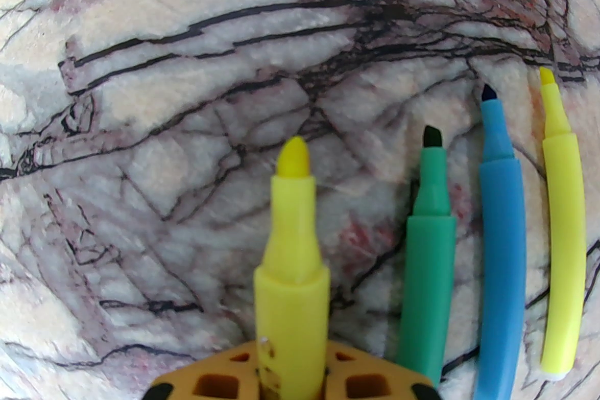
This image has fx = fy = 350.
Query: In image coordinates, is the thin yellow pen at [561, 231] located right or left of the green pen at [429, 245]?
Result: Right.
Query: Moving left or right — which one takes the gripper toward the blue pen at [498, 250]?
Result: Right.
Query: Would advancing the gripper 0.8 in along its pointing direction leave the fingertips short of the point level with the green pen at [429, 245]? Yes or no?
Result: No.
